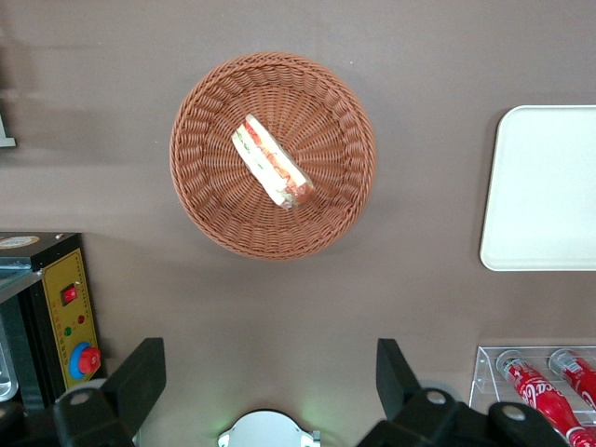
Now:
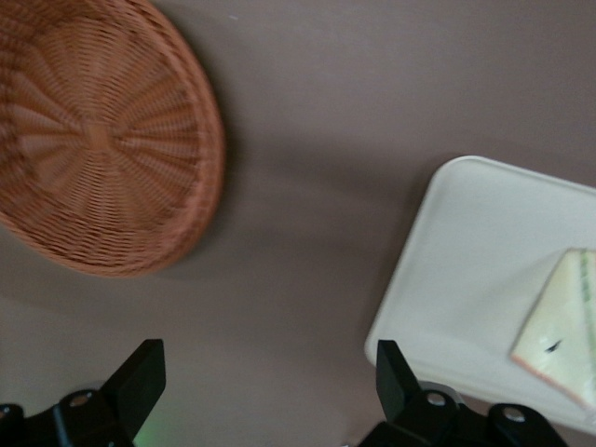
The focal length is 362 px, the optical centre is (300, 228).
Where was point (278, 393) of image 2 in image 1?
[423, 320]
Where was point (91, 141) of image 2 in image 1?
hidden
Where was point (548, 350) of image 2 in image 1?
out of view
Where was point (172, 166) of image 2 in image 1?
[326, 167]
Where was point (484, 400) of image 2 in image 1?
[569, 273]
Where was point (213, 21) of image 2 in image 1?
[339, 67]
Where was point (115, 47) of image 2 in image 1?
[278, 99]
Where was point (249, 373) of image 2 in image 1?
[398, 311]
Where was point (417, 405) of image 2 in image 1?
on the gripper
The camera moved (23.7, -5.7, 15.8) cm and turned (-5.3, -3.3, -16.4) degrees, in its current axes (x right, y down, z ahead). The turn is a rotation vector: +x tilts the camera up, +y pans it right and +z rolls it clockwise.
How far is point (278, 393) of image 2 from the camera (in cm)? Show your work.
Match in image 1: (423, 320)
Lens distortion: small
Without the rotation = (423, 320) rotated by (5.3, 3.3, 16.4) degrees = (417, 320)
Parallax in x = 417 - 278 = 139 px
Pixels from centre = 417 - 300 = 117 px
Depth = (focal length * move right - pixels from centre * move ahead) / parallax = (362 * 23.7 - 117 * 15.8) / 139 = (8579.4 - 1848.6) / 139 = 6730.8 / 139 = 48.4 cm
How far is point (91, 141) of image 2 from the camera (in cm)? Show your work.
Match in image 1: hidden, so can't triangulate
Estimated depth ~ 38.8 cm
